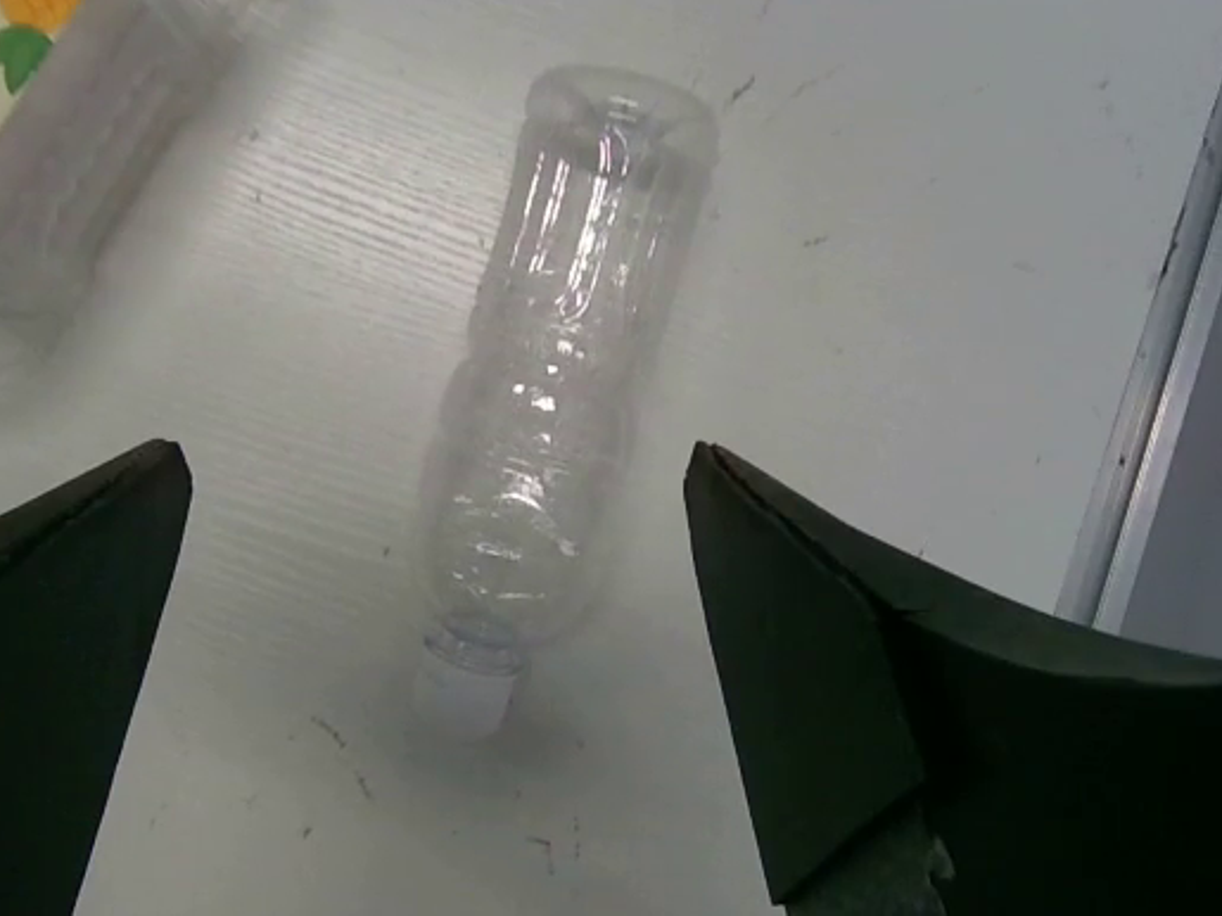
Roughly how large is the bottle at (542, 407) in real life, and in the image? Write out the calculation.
Actual size ≈ 24.1 cm
Edge pixels: (451, 735), (636, 77)
Size in the image = √((636 − 451)² + (735 − 77)²) = 684 px
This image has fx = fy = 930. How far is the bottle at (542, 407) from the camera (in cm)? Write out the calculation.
Depth = focal length × actual size ÷ size in the image = 930 × 24.1 ÷ 684 = 32.8 cm
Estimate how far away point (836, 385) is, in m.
0.331
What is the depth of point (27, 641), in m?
0.098
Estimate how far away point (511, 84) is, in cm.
33.5
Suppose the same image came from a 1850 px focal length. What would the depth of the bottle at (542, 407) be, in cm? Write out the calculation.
Depth = focal length × actual size ÷ size in the image = 1850 × 24.1 ÷ 684 = 65.2 cm
